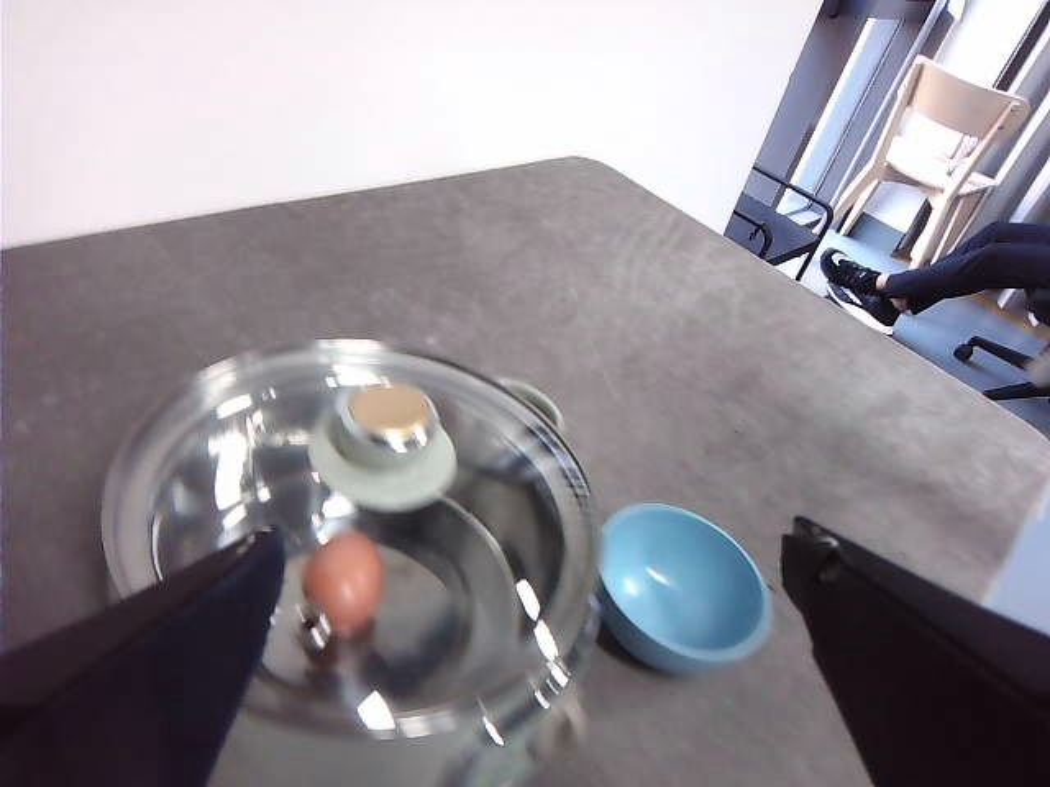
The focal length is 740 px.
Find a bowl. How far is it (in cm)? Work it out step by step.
Location: (681, 587)
Endpoints: (685, 510), (685, 674)
Size in the image = 674 − 510 = 164 px
Actual size ≈ 11.7 cm
Distance = focal length × actual size ÷ size in the image = 740 × 11.7 ÷ 164 = 52.8 cm
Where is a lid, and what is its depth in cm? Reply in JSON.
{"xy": [232, 476], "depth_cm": 41.7}
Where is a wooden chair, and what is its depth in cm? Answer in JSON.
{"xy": [944, 123], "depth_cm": 270.1}
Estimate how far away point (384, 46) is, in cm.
85.3
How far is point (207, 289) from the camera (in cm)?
70.6
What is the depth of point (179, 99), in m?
0.728
